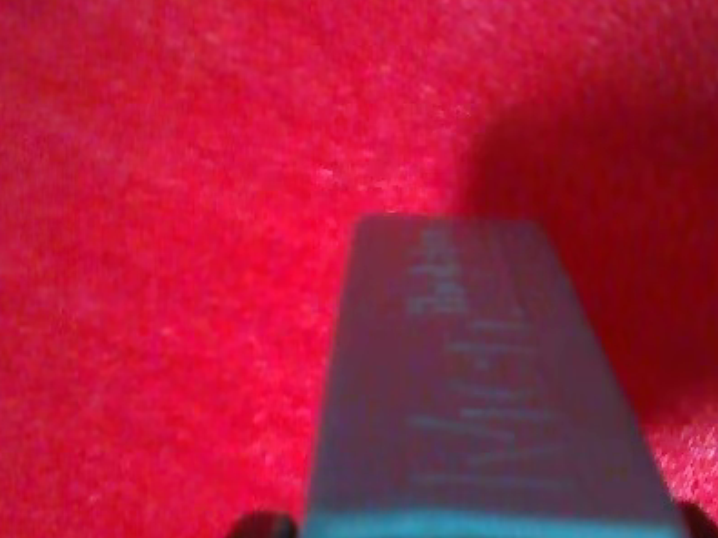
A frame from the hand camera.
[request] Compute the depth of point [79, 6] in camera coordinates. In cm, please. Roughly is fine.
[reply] 24
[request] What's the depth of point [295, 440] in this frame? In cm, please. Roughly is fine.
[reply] 25
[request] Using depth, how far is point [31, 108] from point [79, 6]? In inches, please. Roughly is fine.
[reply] 1
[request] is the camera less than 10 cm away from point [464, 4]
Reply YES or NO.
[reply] NO
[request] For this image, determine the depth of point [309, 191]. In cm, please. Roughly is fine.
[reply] 23
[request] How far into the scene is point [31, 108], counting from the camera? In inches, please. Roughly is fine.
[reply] 10
